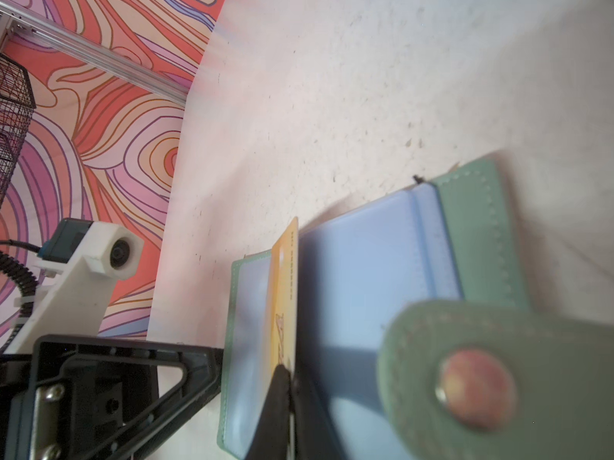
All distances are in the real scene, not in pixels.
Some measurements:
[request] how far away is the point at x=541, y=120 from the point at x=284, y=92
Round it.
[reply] 16 centimeters
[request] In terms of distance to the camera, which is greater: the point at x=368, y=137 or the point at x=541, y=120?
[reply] the point at x=368, y=137
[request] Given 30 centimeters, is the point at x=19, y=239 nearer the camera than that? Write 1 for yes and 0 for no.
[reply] 0
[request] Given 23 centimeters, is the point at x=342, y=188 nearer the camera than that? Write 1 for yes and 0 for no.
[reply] 1
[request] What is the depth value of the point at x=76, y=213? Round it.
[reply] 51 centimeters
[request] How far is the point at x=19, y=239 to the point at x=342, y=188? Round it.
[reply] 66 centimeters
